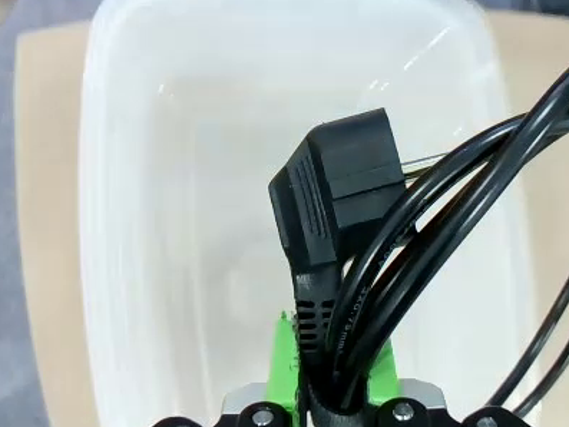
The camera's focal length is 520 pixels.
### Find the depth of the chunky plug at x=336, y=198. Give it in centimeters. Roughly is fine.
12 cm

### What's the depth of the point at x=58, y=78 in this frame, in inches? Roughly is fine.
13 in

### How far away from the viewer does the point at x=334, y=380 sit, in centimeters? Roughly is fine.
13 cm

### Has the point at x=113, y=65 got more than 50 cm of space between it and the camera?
No

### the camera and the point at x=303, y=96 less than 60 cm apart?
Yes

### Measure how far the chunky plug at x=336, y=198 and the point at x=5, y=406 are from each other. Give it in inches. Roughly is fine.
51 in

